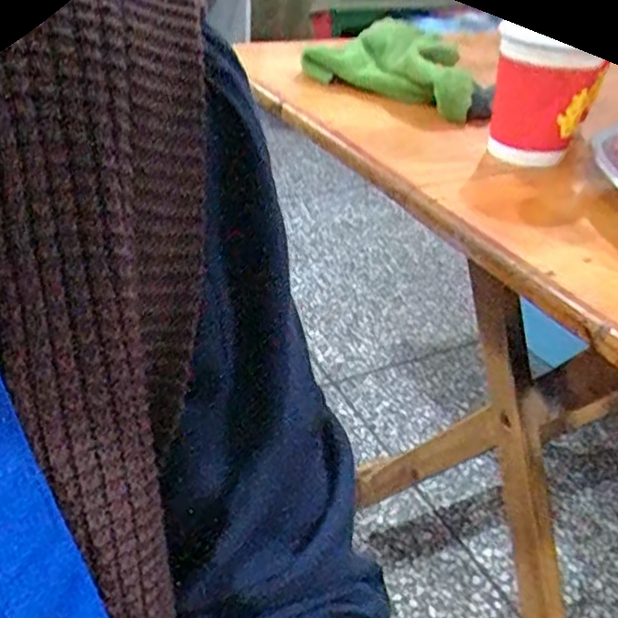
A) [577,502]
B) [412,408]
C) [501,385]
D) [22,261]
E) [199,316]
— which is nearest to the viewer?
[22,261]

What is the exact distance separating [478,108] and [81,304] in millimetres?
452

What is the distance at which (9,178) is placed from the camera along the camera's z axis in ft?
0.500

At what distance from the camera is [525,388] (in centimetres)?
63.4

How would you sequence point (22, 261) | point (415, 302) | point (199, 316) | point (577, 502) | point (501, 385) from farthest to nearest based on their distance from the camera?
point (415, 302), point (577, 502), point (501, 385), point (199, 316), point (22, 261)

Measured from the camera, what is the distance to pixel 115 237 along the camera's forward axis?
0.166 metres

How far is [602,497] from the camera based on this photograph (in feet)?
3.913

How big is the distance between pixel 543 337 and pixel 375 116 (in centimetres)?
23.7

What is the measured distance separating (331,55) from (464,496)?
0.810 m

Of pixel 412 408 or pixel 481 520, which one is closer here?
pixel 481 520

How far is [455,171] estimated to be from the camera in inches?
18.04

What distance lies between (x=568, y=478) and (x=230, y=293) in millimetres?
1192

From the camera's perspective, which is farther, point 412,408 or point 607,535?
point 412,408

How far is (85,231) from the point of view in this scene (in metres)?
0.162

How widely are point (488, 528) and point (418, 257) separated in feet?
3.117

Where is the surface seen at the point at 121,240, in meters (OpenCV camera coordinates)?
(-0.048, -0.018, 0.167)

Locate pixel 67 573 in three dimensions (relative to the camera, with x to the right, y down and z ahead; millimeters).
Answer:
(-57, 63, 156)

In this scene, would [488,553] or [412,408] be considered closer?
[488,553]

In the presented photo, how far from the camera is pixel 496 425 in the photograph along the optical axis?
645 millimetres

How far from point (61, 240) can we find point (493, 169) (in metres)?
0.379

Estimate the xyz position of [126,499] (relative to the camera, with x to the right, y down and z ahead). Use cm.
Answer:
(-4.8, 5.0, 17.1)

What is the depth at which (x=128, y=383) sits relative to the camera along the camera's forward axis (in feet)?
0.554

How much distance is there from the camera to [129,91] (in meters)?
0.171
